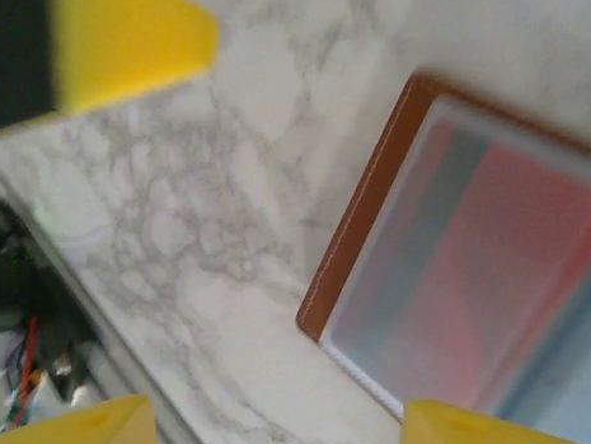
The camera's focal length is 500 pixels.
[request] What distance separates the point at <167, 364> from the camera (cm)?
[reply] Roughly 27.2 centimetres.
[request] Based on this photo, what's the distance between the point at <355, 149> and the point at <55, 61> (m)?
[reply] Roughly 0.107 metres.
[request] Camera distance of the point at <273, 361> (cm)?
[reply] Roughly 21.5 centimetres.
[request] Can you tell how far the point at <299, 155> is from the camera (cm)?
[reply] Roughly 19.9 centimetres.
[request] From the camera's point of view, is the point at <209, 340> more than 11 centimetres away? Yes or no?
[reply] Yes.
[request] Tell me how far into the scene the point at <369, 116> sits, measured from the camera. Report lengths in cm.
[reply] Roughly 17.7 centimetres.
